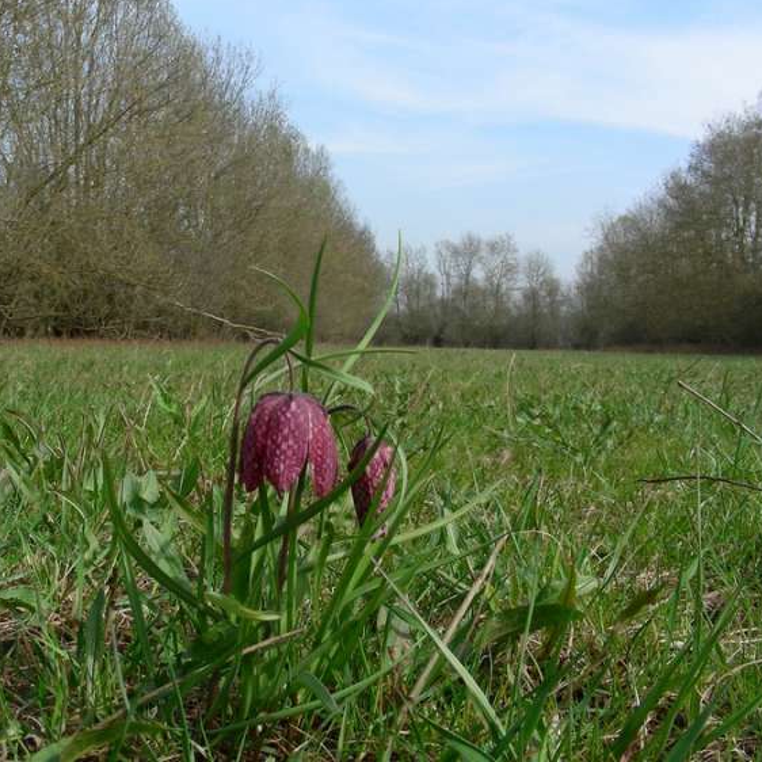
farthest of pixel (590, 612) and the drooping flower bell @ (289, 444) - pixel (590, 612)
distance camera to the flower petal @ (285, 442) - 43.7 cm
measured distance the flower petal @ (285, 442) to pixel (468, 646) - 13.6 cm
